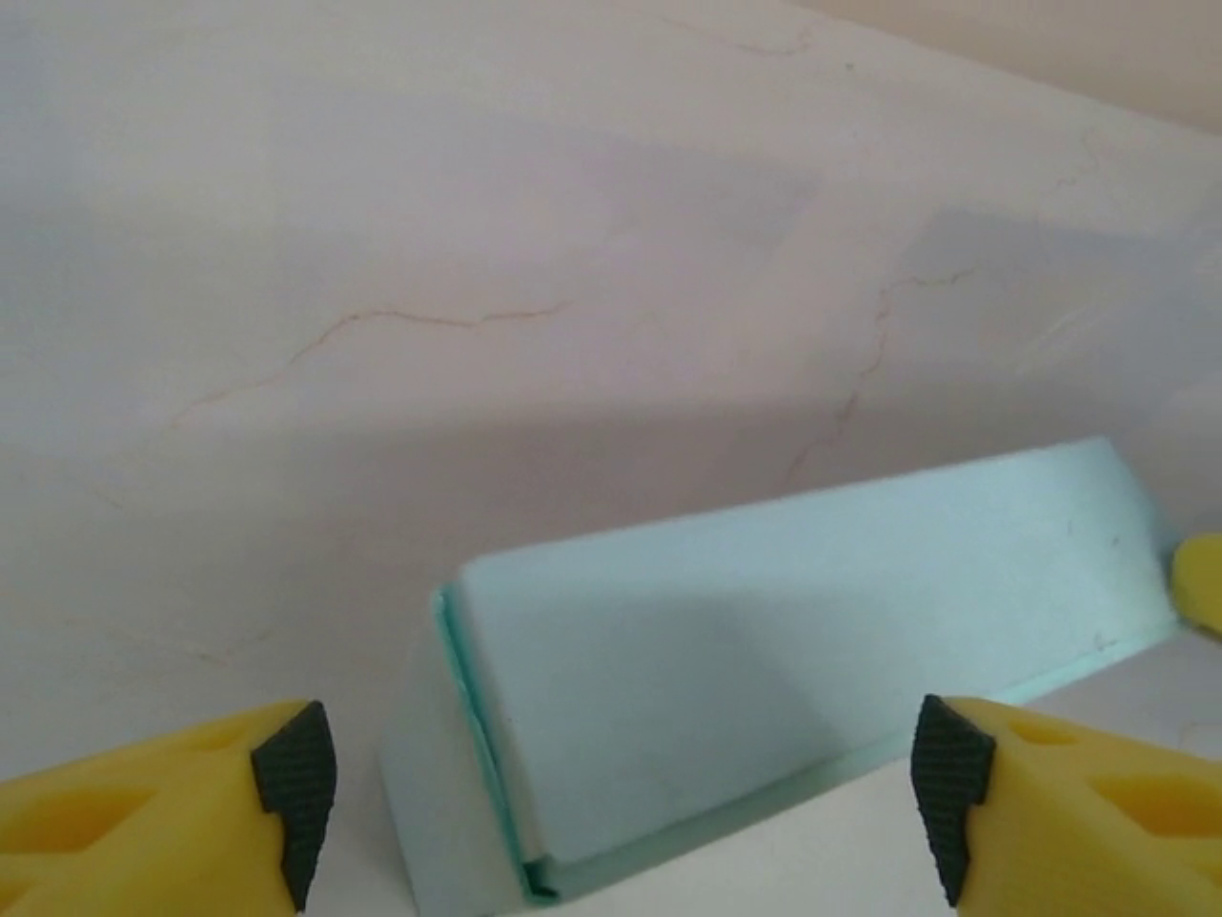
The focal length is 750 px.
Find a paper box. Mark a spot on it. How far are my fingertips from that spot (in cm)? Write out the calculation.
Where the fingertips would meet: pixel (624, 737), depth ≈ 9.4 cm
Paper box: pixel (764, 640), depth ≈ 11.1 cm
Forward = object depth - fingertip depth = 11.1 - 9.4 = 1.7 cm
Right of the fingertips ≈ 2.1 cm
Down from the fingertips ≈ -0.8 cm
Straight-line distance = sqrt(forward^2 + right^2 + down^2) = sqrt(1.7^2 + 2.1^2 + (-0.8)^2) = 2.8 cm
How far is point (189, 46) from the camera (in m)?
0.274
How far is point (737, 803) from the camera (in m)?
0.098
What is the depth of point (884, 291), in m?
0.342
